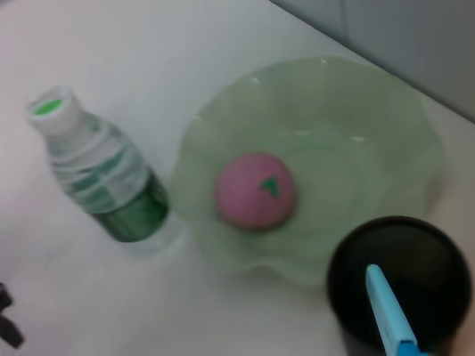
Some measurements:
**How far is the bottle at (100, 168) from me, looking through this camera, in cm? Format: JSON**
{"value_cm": 37.7}

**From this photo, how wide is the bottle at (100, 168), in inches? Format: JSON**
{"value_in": 2.2}

